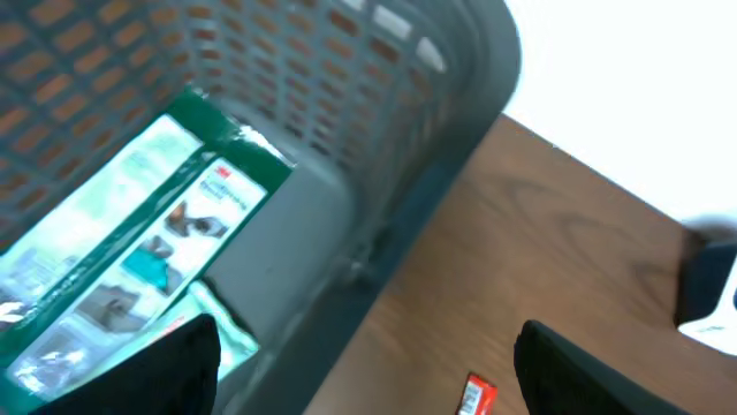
(1) Give me the fingertip distance to the grey basket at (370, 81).
Solution: 0.224 metres
